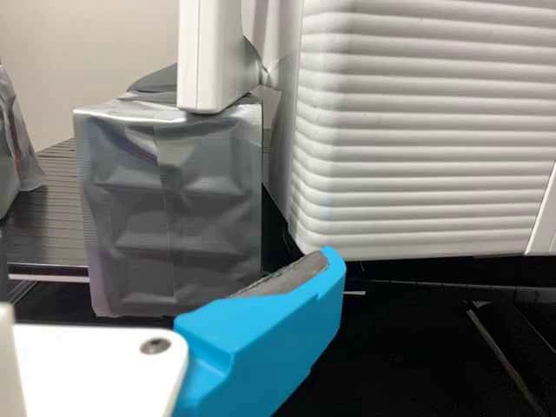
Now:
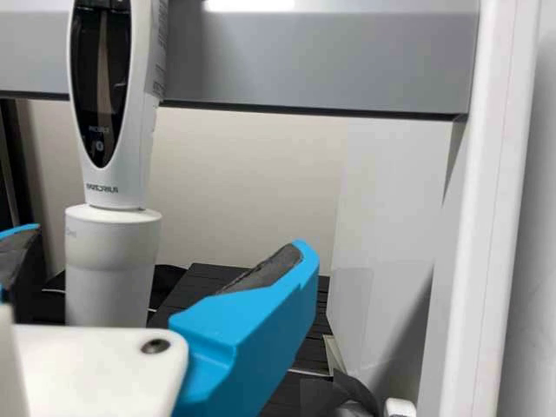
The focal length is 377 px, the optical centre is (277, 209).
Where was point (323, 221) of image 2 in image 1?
hidden
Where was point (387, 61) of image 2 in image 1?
out of view
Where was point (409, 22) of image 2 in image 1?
out of view
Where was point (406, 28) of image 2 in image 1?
out of view
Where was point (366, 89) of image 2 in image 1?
out of view
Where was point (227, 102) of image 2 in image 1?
out of view
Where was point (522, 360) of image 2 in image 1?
out of view
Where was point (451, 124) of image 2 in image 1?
out of view
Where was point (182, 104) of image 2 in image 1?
out of view
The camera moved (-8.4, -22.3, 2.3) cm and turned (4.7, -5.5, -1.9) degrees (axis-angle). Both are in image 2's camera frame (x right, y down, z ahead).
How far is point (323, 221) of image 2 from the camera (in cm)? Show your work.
Match in image 1: hidden, so can't triangulate
Estimated depth ≈ 87.9 cm
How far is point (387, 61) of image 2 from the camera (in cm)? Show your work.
Match in image 1: out of view, so can't triangulate
Estimated depth ≈ 15.3 cm
